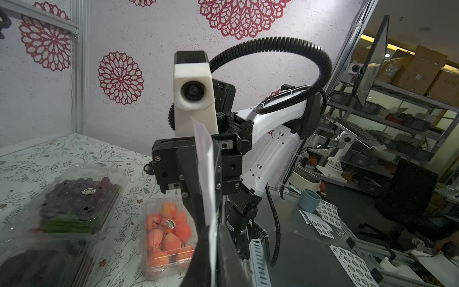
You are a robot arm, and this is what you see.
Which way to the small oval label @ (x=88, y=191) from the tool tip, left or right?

Left!

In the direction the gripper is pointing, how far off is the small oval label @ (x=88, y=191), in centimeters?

Roughly 22.5 cm ahead of the tips.

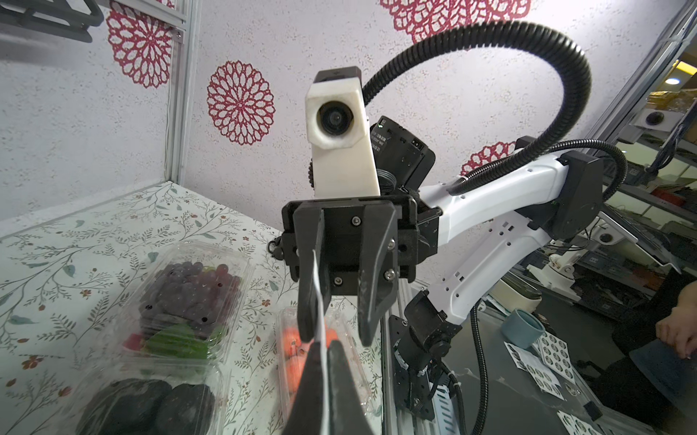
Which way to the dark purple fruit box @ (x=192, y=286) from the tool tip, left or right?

Left!

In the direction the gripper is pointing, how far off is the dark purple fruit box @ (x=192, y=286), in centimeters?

Roughly 22.9 cm ahead of the tips.

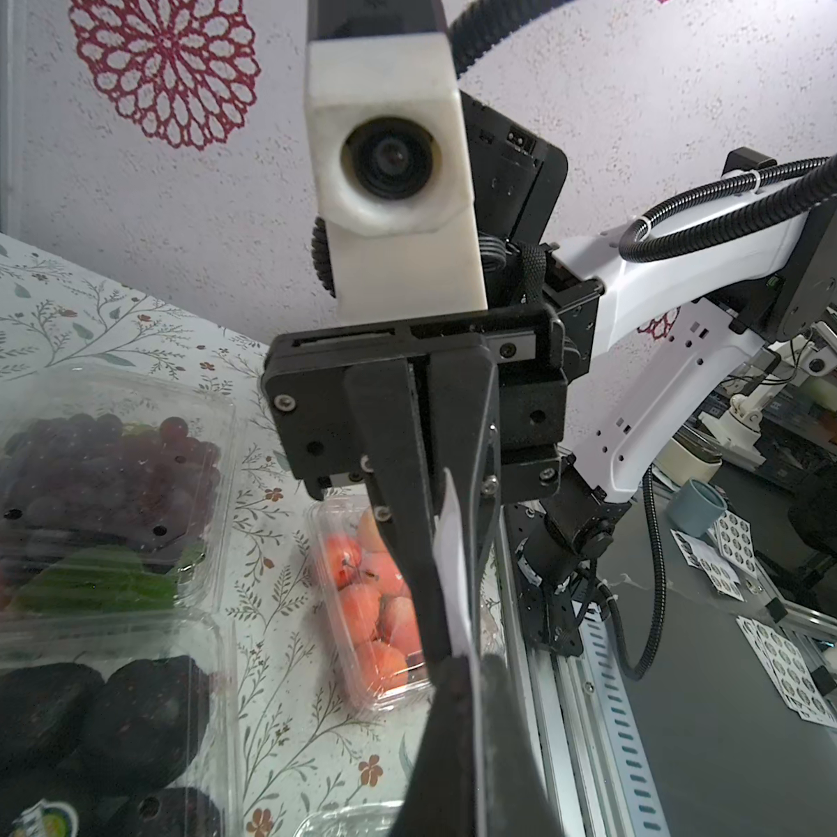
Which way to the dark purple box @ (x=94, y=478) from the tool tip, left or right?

Left!

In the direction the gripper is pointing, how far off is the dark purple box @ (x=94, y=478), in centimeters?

Roughly 19.4 cm ahead of the tips.

